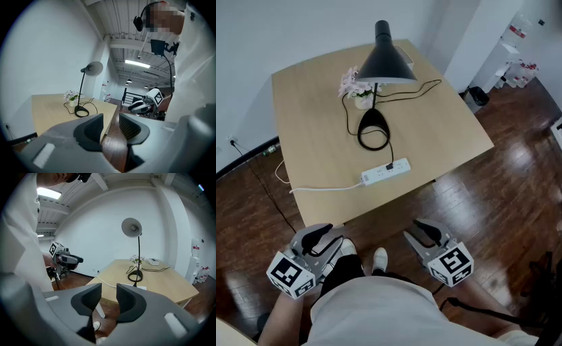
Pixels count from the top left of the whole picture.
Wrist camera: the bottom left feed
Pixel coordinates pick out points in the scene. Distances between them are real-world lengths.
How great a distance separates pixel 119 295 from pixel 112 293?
280 mm

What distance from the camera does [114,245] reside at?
1162 millimetres

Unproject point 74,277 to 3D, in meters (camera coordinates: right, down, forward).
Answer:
(-1.476, 0.794, 1.917)

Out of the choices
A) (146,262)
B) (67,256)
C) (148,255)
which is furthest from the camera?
(148,255)

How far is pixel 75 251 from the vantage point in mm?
1732

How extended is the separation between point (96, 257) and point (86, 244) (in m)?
0.55

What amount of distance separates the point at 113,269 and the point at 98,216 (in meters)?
1.39

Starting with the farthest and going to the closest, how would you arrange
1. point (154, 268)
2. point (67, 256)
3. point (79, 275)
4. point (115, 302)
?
point (79, 275), point (154, 268), point (115, 302), point (67, 256)

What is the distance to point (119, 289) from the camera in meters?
0.09

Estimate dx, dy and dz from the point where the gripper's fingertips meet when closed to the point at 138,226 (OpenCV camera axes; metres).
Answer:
(0.215, -0.273, 0.174)

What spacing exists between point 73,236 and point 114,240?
1.57 m

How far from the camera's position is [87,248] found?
1495 mm

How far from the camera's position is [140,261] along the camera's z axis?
51.8cm

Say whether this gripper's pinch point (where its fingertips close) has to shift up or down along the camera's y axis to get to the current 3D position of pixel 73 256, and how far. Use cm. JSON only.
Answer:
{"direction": "up", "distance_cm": 6.8}

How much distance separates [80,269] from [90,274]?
0.53m

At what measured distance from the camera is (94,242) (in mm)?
1341

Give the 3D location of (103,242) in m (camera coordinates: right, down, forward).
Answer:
(-0.130, -0.421, 1.252)

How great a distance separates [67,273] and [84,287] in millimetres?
3253

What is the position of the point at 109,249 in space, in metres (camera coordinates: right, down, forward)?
(0.040, -0.225, 1.233)

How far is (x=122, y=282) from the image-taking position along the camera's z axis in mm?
422

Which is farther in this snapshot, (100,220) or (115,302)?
(100,220)

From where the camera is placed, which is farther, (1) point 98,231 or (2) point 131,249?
(1) point 98,231

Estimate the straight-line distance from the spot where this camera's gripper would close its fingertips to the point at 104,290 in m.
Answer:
0.30

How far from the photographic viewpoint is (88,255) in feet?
5.07

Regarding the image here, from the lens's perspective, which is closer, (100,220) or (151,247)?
(151,247)

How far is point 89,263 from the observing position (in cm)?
160.4

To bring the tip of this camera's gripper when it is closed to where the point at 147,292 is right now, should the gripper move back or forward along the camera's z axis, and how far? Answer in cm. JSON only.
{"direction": "back", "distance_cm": 4.9}
